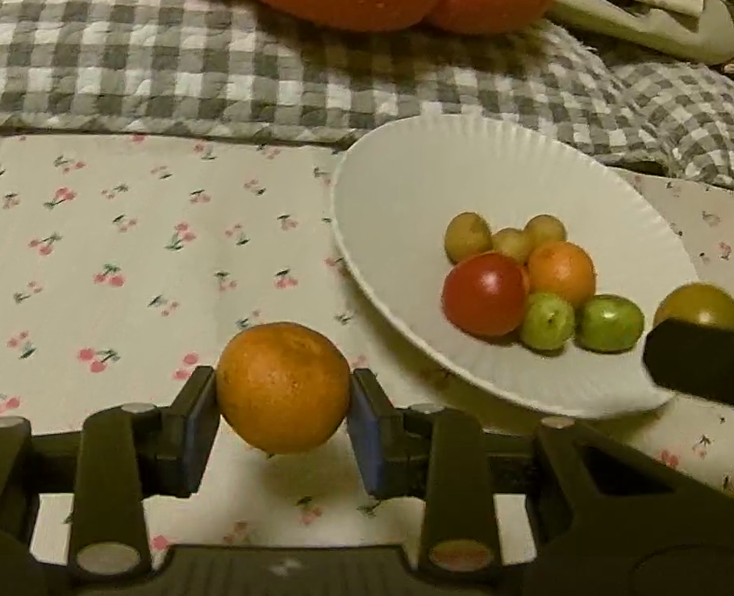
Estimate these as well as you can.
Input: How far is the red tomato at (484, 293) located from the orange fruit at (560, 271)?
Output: Roughly 5.7 cm.
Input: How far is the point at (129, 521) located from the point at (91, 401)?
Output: Roughly 17.6 cm.
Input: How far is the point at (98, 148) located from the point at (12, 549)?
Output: Roughly 31.2 cm.
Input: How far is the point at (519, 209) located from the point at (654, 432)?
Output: Roughly 15.5 cm.
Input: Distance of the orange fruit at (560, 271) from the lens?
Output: Roughly 29.1 cm.
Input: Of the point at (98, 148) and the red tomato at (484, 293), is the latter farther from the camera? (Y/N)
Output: N.
